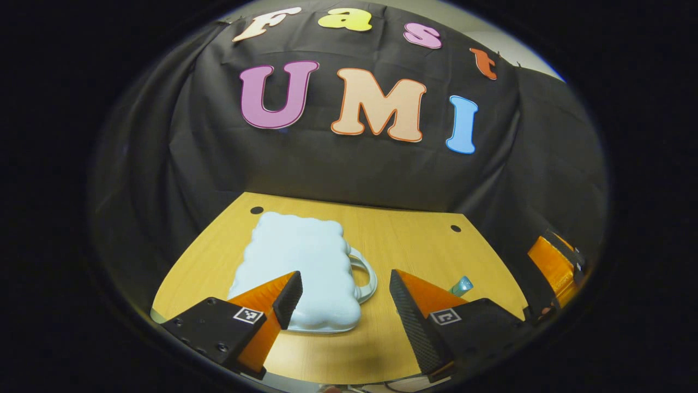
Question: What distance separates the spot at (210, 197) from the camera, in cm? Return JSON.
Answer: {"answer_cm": 67.4}

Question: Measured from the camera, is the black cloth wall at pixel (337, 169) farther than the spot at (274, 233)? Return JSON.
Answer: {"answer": true}

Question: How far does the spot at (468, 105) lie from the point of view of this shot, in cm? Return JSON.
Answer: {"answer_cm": 50.1}

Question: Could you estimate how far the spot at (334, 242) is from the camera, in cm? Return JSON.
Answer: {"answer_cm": 34.0}

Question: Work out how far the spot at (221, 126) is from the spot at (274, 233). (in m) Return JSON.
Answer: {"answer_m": 0.586}

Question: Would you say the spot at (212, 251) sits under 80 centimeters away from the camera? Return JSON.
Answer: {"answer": true}

